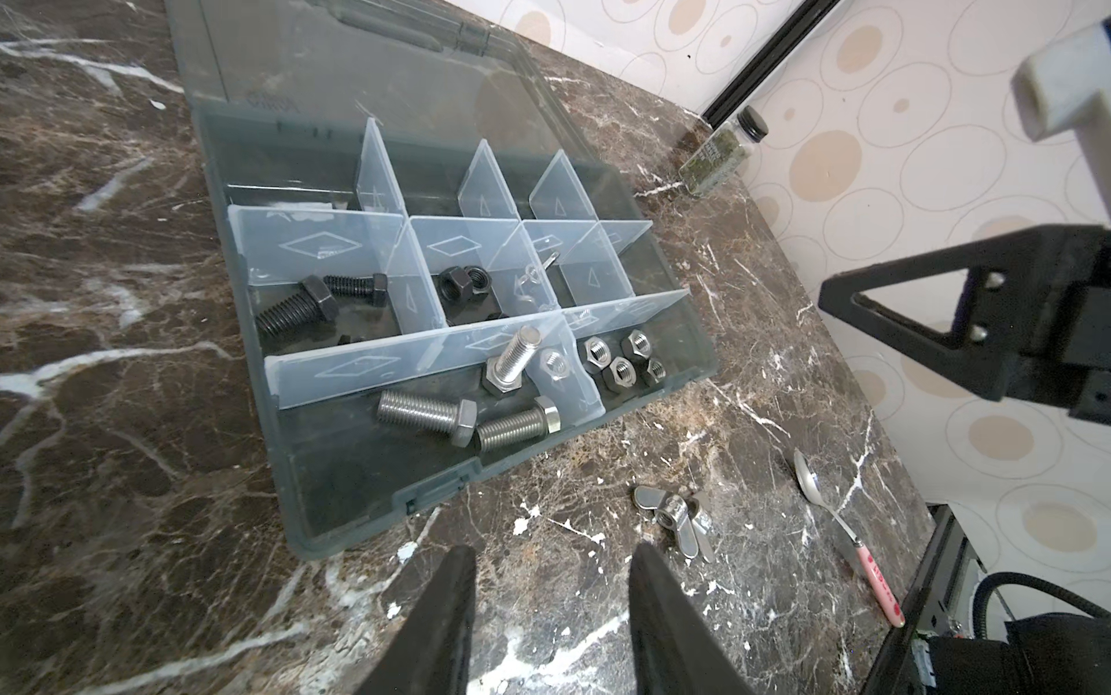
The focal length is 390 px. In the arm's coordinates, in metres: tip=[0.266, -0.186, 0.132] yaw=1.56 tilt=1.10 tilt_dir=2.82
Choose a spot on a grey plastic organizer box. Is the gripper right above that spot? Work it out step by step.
Grey plastic organizer box: at (434, 204)
Where the gripper would land: (411, 589)
Error right in the image ≈ -0.026 m (measured in the arm's xy plane; from this camera angle, the point appears right of the landing spot)
Error up in the image ≈ 0.230 m
Image right, in the arm's axes = (cos(yaw), sin(yaw)) = (cos(1.56), sin(1.56)) = (0.011, 1.000)
Image up, in the arm's axes = (-sin(yaw), cos(yaw)) = (-1.000, 0.011)
Move = error right × image right + error up × image up = -0.026 × (0.011, 1.000) + 0.230 × (-1.000, 0.011) = (-0.230, -0.023) m
New position = tip + move = (0.266, -0.186) + (-0.230, -0.023) = (0.036, -0.209) m
Distance to move = √((-0.230)² + (-0.023)²) = 0.231 m
Lined up (within 0.02 m)? 0.231 ≥ 0.02, so no
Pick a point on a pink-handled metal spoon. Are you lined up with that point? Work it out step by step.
Pink-handled metal spoon: at (808, 481)
Where the gripper would land: (411, 589)
Error right in the image ≈ 0.368 m
Error up in the image ≈ 0.088 m
Image right, in the arm's axes = (cos(yaw), sin(yaw)) = (cos(1.56), sin(1.56)) = (0.011, 1.000)
Image up, in the arm's axes = (-sin(yaw), cos(yaw)) = (-1.000, 0.011)
Move = error right × image right + error up × image up = 0.368 × (0.011, 1.000) + 0.088 × (-1.000, 0.011) = (-0.084, 0.369) m
New position = tip + move = (0.266, -0.186) + (-0.084, 0.369) = (0.182, 0.183) m
Distance to move = √((-0.084)² + 0.369²) = 0.378 m
Lined up (within 0.02 m)? 0.378 ≥ 0.02, so no
